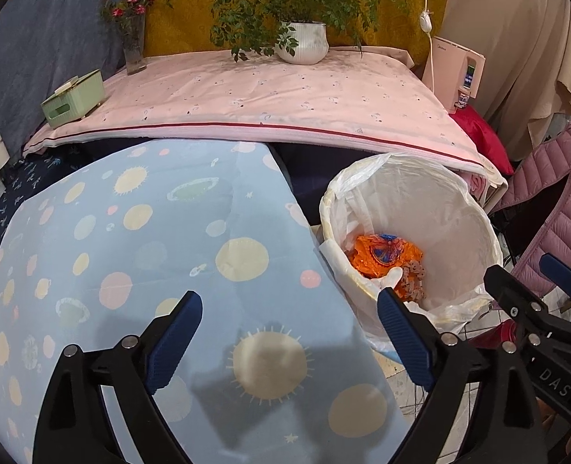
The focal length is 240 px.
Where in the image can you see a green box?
(72, 97)

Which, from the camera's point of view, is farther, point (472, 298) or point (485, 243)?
point (485, 243)

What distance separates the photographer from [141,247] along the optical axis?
0.792 ft

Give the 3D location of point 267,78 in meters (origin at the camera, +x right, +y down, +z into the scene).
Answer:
(-0.044, -0.364, 0.486)

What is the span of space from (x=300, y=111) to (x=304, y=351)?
13.65 inches

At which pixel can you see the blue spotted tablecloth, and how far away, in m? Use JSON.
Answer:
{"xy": [131, 251], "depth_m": 0.239}

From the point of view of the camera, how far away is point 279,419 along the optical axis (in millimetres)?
147

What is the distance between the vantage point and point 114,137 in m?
0.390

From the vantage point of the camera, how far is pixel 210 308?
0.204 meters

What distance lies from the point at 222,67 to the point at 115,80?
0.576 m

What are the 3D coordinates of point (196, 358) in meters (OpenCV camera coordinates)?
(-0.076, 0.109, 0.175)

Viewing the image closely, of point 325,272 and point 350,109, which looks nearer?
point 325,272

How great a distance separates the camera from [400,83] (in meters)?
0.525

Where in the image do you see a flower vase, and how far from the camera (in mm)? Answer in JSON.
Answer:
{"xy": [134, 44], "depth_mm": 627}

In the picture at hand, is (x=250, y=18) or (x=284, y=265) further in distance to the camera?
(x=250, y=18)

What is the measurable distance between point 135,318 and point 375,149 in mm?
388

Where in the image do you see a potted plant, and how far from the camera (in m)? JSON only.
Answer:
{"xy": [302, 42], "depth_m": 0.508}

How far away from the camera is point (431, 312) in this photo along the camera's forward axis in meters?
0.186

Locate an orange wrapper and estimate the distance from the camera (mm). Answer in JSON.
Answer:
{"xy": [384, 253], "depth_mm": 417}

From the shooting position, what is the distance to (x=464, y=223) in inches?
11.27

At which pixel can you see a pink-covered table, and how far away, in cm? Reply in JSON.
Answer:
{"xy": [267, 91], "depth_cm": 42.8}

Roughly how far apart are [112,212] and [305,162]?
42.5cm

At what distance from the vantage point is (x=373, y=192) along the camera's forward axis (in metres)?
0.355
